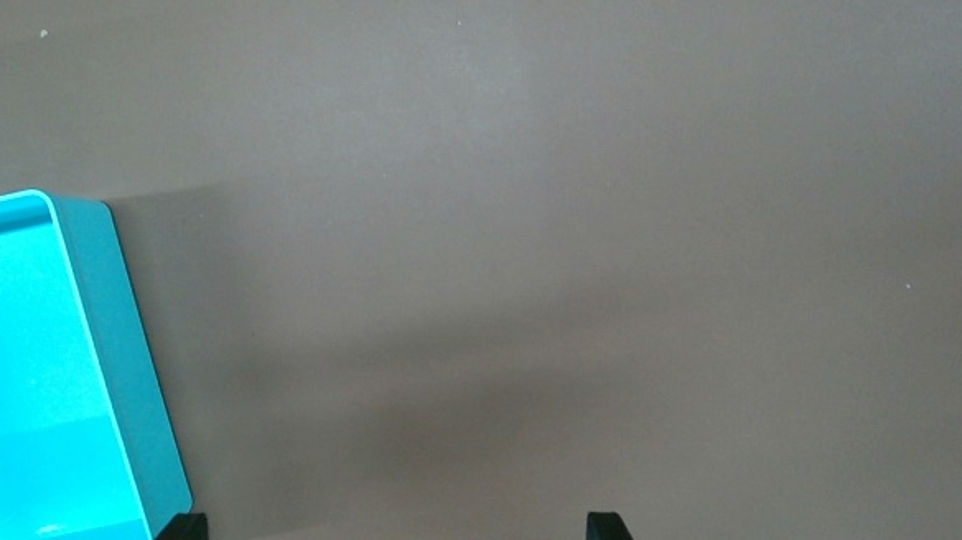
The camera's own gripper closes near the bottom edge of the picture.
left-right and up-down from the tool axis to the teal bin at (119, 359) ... 25.2cm left / 3.2cm down
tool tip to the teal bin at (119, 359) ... 43.5cm
